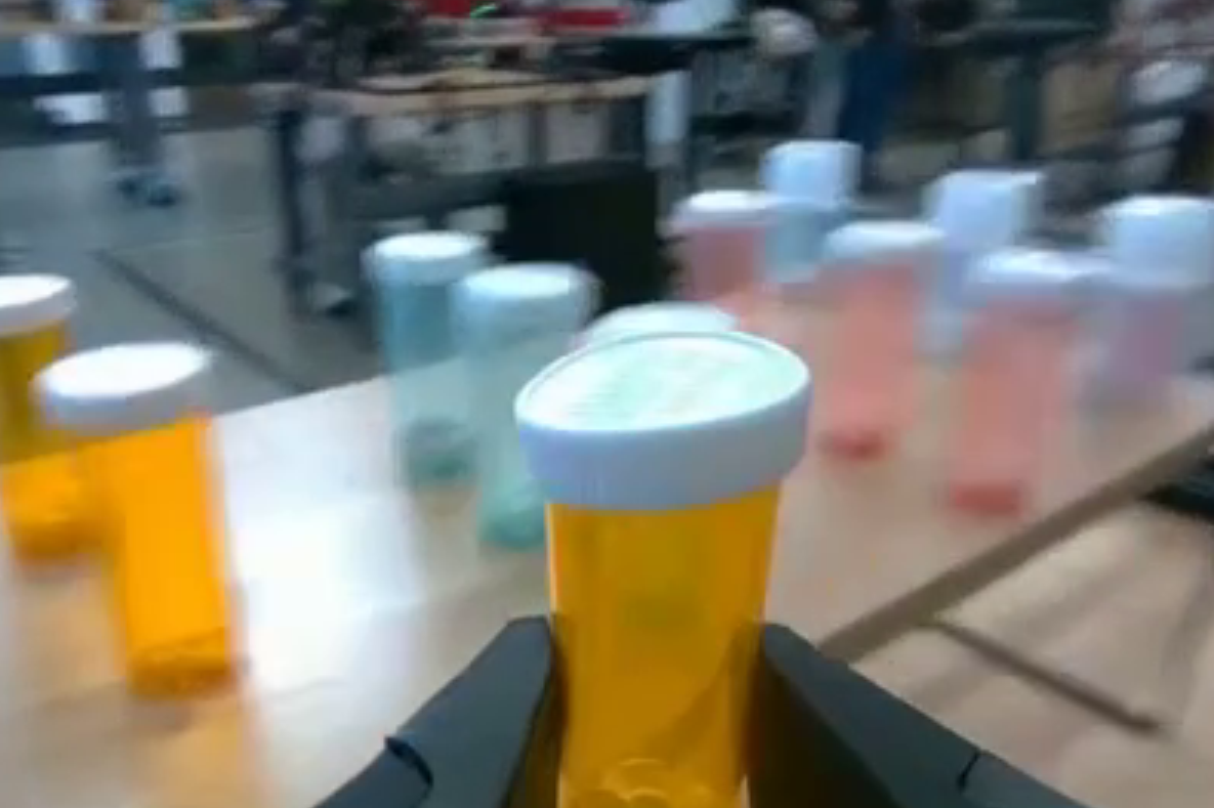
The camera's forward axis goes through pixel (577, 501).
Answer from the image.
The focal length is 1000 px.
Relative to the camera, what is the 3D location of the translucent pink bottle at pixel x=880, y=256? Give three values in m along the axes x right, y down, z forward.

(0.080, -0.064, 0.259)

